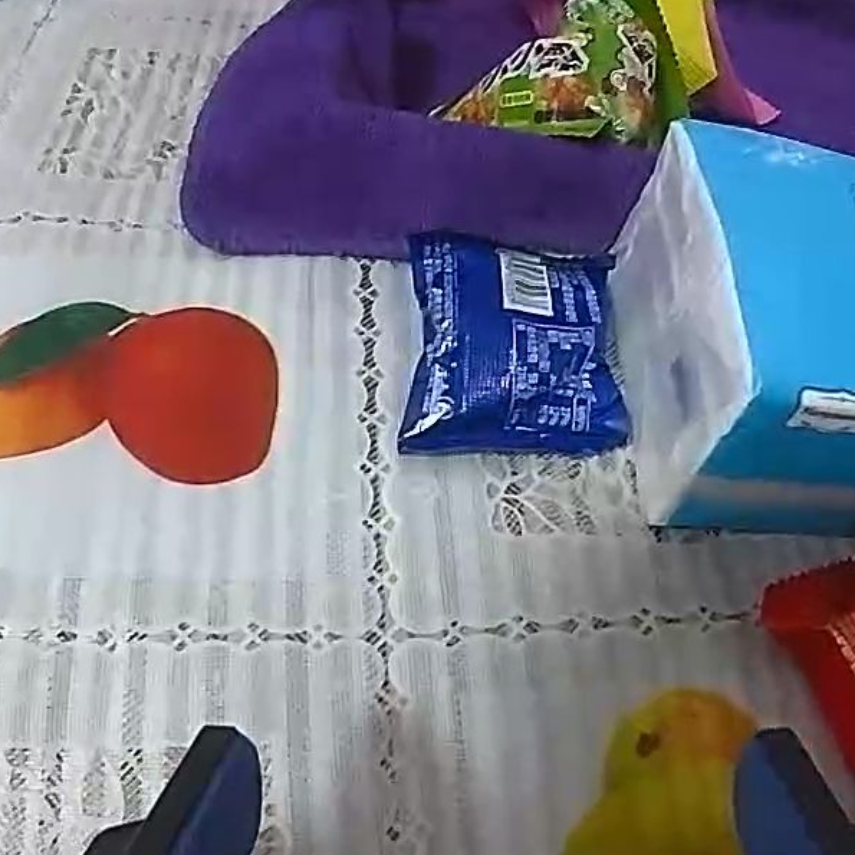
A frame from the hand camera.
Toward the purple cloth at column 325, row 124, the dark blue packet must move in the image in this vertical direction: up.
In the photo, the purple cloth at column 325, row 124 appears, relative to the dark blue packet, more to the left.
